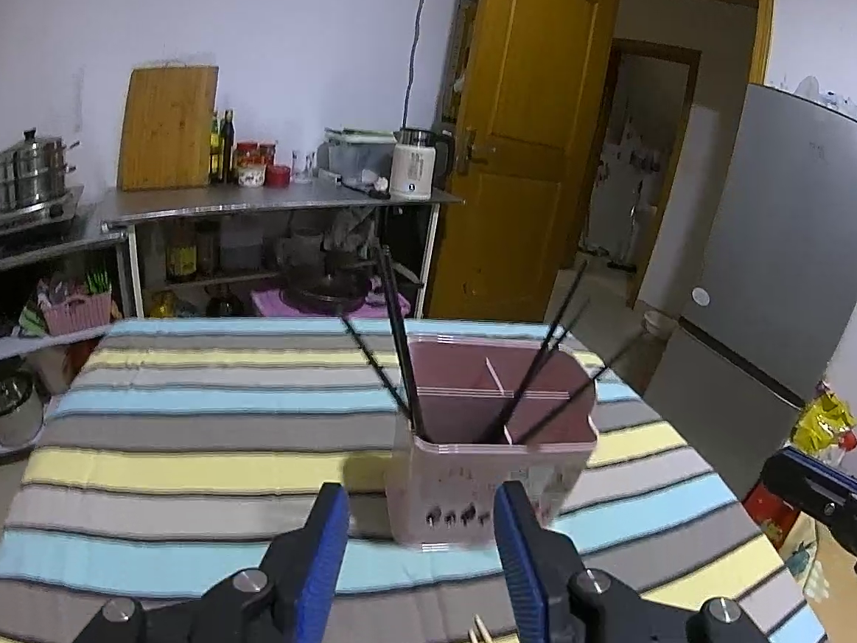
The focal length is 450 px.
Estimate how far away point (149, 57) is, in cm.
103.3
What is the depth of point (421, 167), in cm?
137.5
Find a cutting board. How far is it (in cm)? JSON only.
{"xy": [169, 101], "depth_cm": 113.5}
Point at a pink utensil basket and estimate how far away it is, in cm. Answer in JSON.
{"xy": [439, 487], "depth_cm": 31.6}
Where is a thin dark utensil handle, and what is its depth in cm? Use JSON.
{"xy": [521, 444], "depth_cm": 30.7}
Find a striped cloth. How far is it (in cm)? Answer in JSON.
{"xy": [194, 441], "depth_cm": 39.7}
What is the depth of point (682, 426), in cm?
124.8
